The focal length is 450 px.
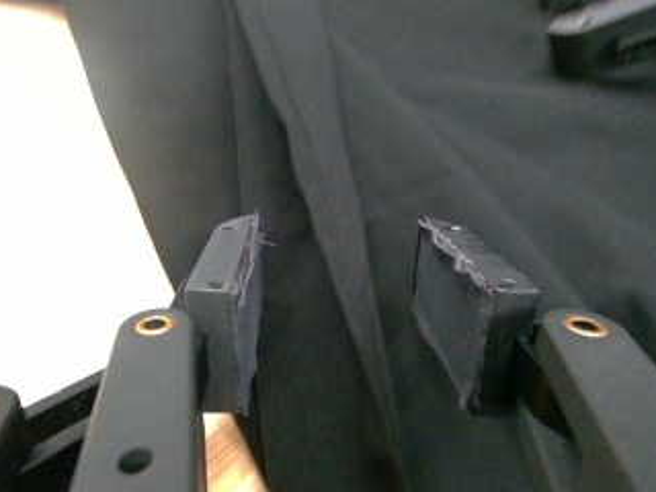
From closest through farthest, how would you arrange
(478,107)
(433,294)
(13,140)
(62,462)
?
(62,462) < (433,294) < (13,140) < (478,107)

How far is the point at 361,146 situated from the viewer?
0.181 metres

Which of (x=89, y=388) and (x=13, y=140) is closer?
(x=89, y=388)

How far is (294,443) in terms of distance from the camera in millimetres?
118

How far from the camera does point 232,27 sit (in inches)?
7.18

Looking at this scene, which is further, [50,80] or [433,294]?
[50,80]

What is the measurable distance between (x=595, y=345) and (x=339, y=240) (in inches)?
3.75

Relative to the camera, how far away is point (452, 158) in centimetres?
17.7

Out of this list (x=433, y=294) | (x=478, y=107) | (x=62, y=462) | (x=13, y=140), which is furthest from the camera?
(x=478, y=107)

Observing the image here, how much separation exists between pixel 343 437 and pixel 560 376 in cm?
7.2

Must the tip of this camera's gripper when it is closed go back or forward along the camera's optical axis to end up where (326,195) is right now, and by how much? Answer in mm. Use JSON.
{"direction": "forward", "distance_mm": 51}

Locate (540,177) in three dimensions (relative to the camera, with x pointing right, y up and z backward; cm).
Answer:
(8.2, 2.7, -18.0)

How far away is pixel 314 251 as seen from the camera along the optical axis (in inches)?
6.14

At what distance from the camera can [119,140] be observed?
15.8 cm

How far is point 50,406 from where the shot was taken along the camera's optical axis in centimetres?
6.3

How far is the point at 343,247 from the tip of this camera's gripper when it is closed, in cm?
4.2

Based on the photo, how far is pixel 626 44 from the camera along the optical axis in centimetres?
15.9

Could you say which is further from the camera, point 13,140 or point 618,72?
point 618,72

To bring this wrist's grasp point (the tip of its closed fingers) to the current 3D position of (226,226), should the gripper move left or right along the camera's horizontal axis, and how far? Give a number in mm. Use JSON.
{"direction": "left", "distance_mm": 25}

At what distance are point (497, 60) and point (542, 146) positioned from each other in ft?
0.150

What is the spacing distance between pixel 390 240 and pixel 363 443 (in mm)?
72

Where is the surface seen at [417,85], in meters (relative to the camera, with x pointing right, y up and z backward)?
(0.038, 0.070, -0.196)

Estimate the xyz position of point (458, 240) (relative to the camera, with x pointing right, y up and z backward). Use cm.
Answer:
(2.7, 0.1, -9.7)

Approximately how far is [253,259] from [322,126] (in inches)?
3.78

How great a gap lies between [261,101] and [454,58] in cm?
9.0

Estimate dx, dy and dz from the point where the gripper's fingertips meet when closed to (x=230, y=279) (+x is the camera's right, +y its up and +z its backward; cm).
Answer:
(-1.9, -0.4, 3.5)

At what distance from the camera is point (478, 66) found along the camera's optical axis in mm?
199
